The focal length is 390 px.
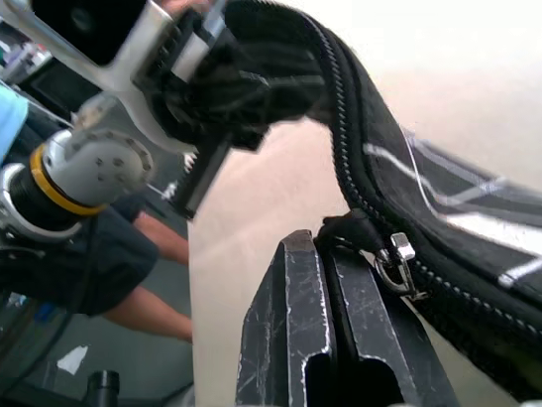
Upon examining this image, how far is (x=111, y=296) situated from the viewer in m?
0.805

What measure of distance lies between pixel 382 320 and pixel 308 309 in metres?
0.012

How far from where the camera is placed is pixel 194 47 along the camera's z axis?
156 millimetres

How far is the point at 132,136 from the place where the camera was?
23.5cm

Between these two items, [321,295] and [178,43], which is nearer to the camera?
[321,295]

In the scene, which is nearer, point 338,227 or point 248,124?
point 338,227

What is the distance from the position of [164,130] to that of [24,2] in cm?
6.6

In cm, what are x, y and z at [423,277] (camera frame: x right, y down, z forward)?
(2.6, 1.3, 6.6)

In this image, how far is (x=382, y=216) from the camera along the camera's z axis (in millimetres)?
75

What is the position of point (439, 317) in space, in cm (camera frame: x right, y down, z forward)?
(2.9, 2.0, 6.6)

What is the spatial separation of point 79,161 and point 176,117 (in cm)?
10.5

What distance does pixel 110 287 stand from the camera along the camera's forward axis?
2.589ft

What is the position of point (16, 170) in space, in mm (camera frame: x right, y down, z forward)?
(-172, -22, 266)

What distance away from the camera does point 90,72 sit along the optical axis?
0.153 m

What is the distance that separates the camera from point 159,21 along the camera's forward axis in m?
0.152

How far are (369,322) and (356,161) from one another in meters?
0.036

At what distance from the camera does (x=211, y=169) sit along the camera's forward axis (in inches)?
6.42

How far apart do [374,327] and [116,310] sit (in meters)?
0.963

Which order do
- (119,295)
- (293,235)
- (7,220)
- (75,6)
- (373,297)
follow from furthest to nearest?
(119,295) → (7,220) → (75,6) → (293,235) → (373,297)

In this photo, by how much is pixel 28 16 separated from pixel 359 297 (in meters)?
0.144

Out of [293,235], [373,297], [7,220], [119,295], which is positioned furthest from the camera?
[119,295]

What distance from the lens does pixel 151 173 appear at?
0.262 meters

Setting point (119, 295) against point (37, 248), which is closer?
point (37, 248)
